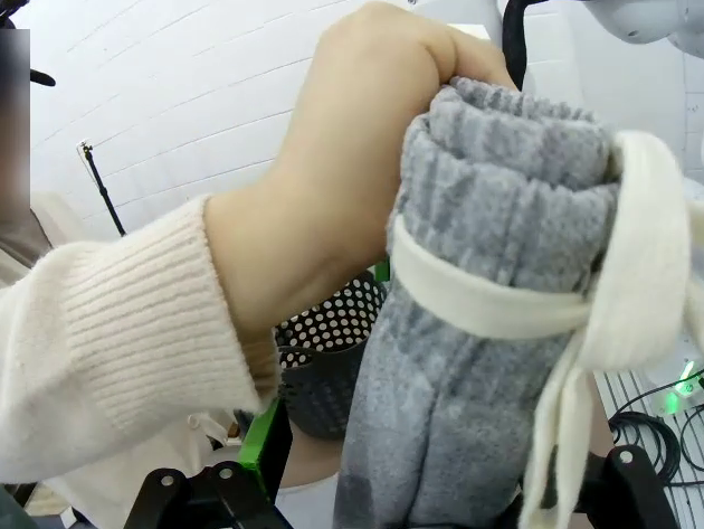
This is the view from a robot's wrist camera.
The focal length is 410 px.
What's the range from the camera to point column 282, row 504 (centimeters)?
Around 52.7 cm.
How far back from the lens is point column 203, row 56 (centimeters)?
Around 150.1 cm.
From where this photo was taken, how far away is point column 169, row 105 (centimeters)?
Around 163.6 cm.
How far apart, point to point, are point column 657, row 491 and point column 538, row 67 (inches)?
Around 64.5 in.
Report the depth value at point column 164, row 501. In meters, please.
Around 0.076 m.
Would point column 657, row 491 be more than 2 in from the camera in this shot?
Yes.
